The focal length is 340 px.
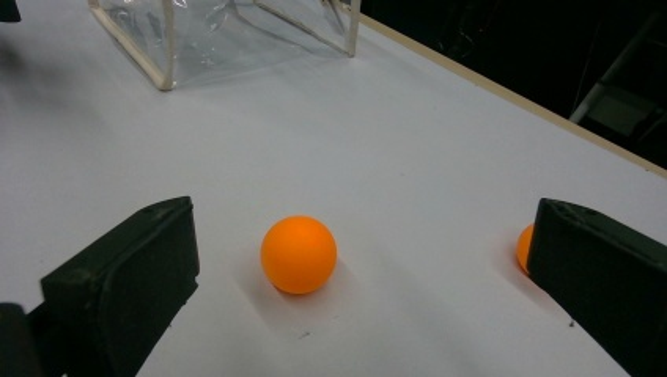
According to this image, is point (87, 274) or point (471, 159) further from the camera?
point (471, 159)

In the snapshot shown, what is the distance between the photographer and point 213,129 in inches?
10.81

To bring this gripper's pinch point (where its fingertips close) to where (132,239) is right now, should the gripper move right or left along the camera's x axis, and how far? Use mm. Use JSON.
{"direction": "left", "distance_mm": 47}

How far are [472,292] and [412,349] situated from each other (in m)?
0.056

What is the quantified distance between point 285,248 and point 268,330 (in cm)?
4.1

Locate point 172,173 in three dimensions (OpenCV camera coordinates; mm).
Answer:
(-109, -10, 232)

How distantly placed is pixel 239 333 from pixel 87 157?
0.164 meters

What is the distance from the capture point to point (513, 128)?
0.369 m

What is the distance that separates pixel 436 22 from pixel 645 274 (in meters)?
1.658

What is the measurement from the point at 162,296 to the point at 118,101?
0.271 m

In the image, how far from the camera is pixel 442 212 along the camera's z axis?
25.1 cm

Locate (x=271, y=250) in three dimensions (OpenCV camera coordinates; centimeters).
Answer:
(-3.0, 3.1, 16.8)

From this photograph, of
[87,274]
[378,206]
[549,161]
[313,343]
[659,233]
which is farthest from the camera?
[549,161]

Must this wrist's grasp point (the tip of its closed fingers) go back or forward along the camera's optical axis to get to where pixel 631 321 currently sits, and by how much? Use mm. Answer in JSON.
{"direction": "back", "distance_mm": 48}

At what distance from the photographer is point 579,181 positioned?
315mm

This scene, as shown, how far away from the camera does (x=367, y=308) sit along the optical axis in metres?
0.184

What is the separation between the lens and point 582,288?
7.4 cm

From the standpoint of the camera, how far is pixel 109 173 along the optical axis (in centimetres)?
22.2

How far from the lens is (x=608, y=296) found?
0.226 feet

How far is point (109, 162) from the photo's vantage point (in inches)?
9.00

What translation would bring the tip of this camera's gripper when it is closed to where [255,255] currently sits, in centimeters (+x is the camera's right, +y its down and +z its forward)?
(-5.3, 3.2, 8.4)

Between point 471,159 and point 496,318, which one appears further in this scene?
point 471,159

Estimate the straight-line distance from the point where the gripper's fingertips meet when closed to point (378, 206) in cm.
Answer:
13.3

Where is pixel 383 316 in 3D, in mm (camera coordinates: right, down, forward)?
(27, 69, 182)

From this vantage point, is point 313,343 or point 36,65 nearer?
point 313,343

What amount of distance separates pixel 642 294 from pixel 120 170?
257mm

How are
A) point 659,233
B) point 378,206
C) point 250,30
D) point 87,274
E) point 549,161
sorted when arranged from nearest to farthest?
point 87,274 < point 378,206 < point 659,233 < point 549,161 < point 250,30
